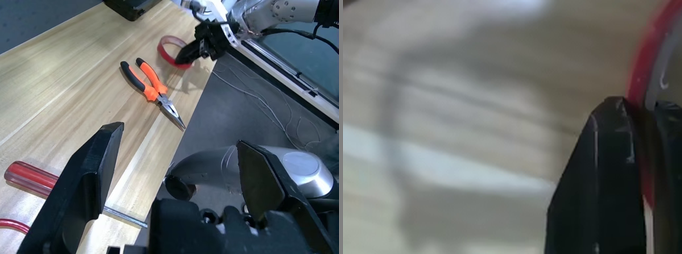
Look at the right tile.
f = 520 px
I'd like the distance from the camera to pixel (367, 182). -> about 0.148 m
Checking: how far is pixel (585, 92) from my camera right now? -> about 0.134 m
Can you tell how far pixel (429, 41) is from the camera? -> about 0.138 m
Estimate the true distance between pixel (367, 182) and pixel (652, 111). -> about 0.078 m
